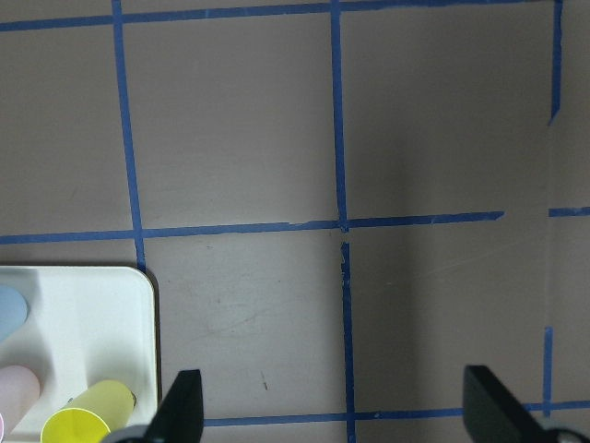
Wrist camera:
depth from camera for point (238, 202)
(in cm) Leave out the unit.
49.3
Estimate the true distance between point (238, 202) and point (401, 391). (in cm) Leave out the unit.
30.3
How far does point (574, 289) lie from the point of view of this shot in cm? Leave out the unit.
50.6
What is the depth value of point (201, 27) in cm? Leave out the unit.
46.8
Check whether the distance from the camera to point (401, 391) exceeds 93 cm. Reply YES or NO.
NO.
